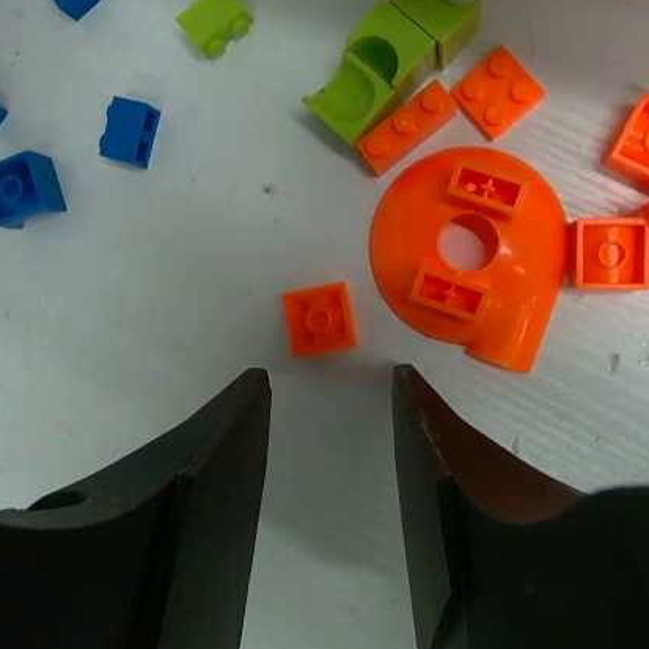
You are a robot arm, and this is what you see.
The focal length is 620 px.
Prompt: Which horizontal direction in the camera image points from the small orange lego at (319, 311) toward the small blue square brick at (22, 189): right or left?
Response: Left

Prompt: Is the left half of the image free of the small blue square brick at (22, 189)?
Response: No

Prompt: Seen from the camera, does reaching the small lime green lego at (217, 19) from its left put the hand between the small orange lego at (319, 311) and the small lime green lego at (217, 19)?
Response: No

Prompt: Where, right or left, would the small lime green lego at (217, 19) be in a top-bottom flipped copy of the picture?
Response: Left

